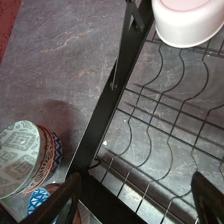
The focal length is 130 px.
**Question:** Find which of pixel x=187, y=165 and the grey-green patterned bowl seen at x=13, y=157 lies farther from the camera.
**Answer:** the grey-green patterned bowl seen at x=13, y=157

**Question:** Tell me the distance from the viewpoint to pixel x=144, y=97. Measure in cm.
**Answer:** 21.6 centimetres

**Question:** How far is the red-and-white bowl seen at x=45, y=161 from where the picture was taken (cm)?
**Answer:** 25.1 centimetres

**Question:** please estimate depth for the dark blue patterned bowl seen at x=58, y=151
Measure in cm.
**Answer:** 27.7 centimetres

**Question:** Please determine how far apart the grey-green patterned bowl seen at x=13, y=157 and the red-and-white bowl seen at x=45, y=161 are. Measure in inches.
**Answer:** 3.4 inches

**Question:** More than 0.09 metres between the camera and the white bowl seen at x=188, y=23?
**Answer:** yes

